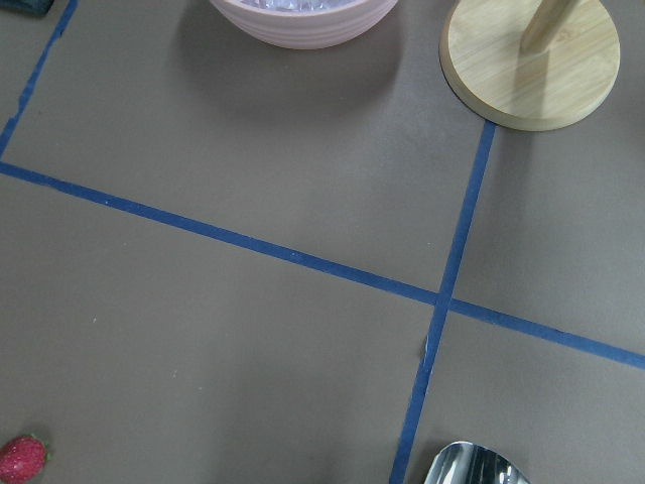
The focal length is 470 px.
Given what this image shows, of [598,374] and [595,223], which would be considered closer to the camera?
[598,374]

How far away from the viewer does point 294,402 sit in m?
0.350

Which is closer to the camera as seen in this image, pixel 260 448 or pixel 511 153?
pixel 260 448

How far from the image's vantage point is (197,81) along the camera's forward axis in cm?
41.3

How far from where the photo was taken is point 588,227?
37.1cm

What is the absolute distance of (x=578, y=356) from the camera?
0.349 metres

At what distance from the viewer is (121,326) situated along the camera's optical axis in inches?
14.47

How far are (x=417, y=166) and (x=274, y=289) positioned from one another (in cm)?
15.5

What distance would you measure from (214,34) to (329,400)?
0.332m

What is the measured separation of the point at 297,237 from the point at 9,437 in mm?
267

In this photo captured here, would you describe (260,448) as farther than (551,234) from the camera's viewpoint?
No

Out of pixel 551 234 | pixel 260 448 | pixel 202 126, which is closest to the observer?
pixel 260 448

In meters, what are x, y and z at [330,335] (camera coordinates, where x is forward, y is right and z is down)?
(0.360, 0.005, 0.073)

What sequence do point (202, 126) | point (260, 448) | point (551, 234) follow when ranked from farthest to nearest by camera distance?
point (202, 126), point (551, 234), point (260, 448)

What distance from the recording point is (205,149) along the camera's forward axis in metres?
0.398

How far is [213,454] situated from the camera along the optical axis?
1.130ft

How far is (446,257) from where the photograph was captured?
0.370 m

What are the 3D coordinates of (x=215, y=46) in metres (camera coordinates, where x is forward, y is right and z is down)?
(0.420, -0.098, -0.174)

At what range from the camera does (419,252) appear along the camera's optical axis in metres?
0.371

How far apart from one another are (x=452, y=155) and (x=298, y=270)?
159 millimetres

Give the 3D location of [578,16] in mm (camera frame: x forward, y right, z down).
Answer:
(398, 219, -192)

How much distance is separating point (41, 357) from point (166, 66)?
266 millimetres

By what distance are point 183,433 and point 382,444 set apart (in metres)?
0.148
